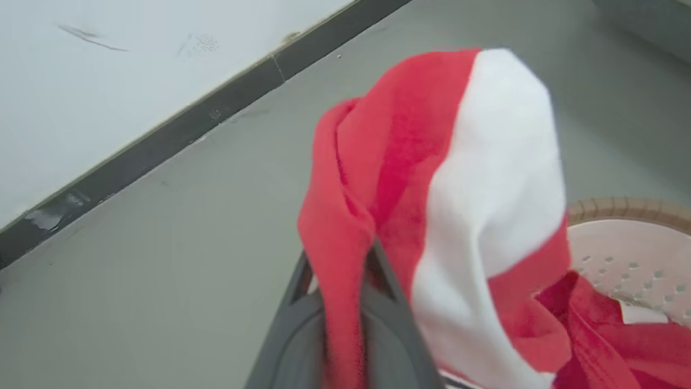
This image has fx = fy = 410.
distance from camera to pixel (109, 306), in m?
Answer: Looks like 0.455 meters.
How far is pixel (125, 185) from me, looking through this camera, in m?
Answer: Approximately 0.552 meters.
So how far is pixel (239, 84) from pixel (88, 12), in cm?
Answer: roughly 18.5 centimeters
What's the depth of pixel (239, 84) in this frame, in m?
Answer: Looks like 0.552 meters.
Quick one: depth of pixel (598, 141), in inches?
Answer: I'd say 16.2 inches.
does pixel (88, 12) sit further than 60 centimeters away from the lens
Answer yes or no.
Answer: no
